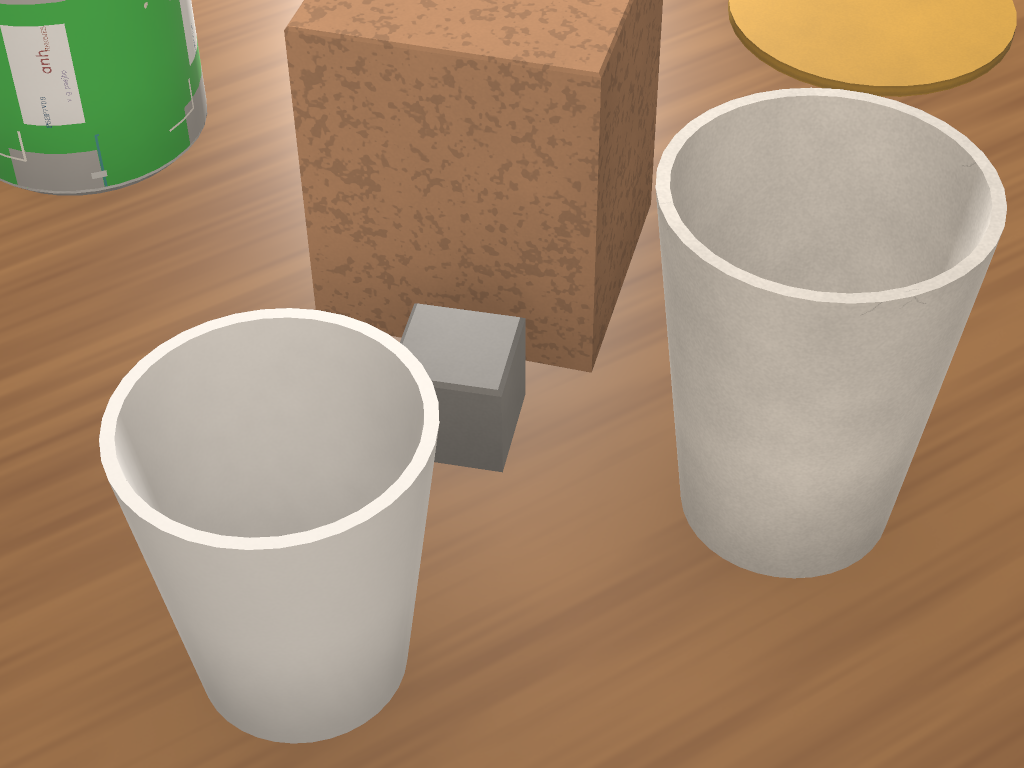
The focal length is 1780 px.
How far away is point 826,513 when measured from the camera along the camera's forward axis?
0.40 m

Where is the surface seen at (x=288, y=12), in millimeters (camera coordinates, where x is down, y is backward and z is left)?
(-126, -602, 76)

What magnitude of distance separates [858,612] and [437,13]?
17.4 cm

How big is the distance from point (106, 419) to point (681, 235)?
12.2 centimetres

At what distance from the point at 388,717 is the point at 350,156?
0.461ft

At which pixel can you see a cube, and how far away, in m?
(471, 380), 0.431 m

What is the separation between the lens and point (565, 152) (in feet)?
1.40

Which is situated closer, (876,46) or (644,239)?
(644,239)

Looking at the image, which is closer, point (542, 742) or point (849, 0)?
point (542, 742)

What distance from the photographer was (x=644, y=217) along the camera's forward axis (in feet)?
1.69

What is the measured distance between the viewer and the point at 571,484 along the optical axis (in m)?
0.45

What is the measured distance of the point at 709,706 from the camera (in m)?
0.40

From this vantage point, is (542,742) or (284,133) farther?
(284,133)

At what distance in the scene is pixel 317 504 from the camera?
406 mm

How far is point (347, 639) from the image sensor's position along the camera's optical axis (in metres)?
0.36

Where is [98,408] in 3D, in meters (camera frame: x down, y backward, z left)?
(0.006, -0.466, 0.108)

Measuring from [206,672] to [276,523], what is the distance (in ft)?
0.14

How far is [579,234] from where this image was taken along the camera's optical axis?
0.44 m
